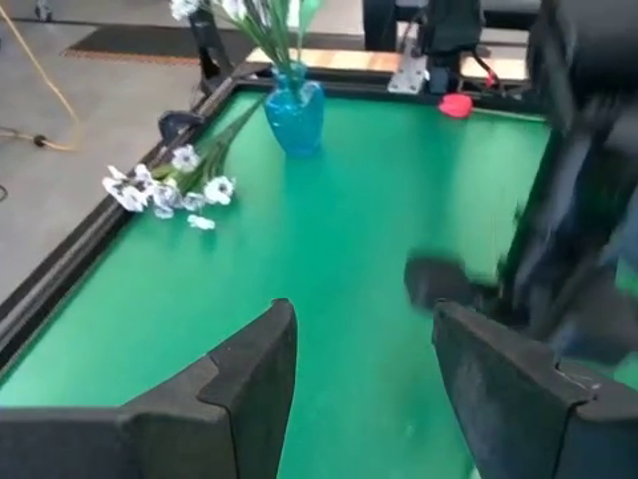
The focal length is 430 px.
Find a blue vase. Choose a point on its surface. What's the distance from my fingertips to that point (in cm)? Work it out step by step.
Where the fingertips would meet: at (370, 318), depth: about 11.0 cm
Blue vase: at (295, 99), depth: about 57.3 cm
Forward = object depth - fingertip depth = 57.3 - 11.0 = 46.3 cm
Right of the fingertips: about -5.7 cm
Down from the fingertips: about -21.1 cm
Total distance = sqrt(forward^2 + right^2 + down^2) = sqrt(46.3^2 + (-5.7)^2 + (-21.1)^2) = 51.2 cm
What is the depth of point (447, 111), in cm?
66.7
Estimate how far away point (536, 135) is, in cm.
61.6
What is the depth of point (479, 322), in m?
0.09
